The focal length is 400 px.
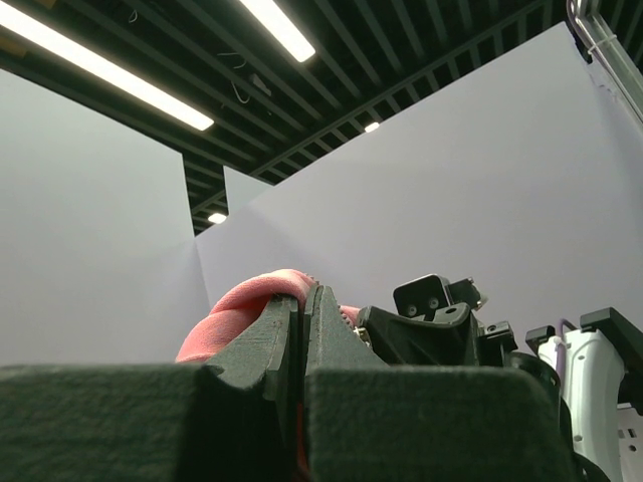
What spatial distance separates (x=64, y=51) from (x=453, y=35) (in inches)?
79.95

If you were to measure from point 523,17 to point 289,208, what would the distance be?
219.8cm

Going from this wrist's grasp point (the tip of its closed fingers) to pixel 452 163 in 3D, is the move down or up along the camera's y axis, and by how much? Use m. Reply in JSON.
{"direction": "up", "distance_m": 0.185}

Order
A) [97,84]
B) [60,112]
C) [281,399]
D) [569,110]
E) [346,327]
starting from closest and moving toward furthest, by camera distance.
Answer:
[281,399], [346,327], [569,110], [60,112], [97,84]

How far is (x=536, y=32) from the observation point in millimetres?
2465

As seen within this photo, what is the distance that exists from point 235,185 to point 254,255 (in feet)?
1.393

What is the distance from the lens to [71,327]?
0.747 metres

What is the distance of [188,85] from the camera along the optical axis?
214.4 centimetres

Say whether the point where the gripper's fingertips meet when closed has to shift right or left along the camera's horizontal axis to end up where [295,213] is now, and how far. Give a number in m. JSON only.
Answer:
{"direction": "left", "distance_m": 0.063}

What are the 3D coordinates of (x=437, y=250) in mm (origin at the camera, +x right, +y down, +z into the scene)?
(226, 9, 790)

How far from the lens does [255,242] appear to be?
1.008 m

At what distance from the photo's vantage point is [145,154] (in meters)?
1.079

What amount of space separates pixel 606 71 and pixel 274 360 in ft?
2.737

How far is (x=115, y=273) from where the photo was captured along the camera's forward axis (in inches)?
34.11

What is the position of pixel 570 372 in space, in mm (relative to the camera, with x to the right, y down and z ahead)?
(226, 116, 358)

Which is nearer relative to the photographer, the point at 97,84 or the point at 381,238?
the point at 381,238

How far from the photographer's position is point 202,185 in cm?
301.7

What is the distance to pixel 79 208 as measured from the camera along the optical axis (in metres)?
0.853

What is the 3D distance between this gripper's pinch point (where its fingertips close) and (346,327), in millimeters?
51

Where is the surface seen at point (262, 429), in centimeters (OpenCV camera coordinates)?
(-0.9, 2.7, 5.9)

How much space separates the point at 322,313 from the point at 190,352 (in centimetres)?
4.6

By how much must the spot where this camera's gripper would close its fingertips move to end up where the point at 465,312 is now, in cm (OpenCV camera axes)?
(9.1, 2.1, 8.7)

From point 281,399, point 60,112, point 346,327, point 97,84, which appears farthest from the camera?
point 97,84

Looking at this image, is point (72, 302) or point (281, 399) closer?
point (281, 399)

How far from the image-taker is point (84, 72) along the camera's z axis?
6.117 feet

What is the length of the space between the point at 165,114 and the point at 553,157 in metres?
2.185

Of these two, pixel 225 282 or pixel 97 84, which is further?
pixel 97 84
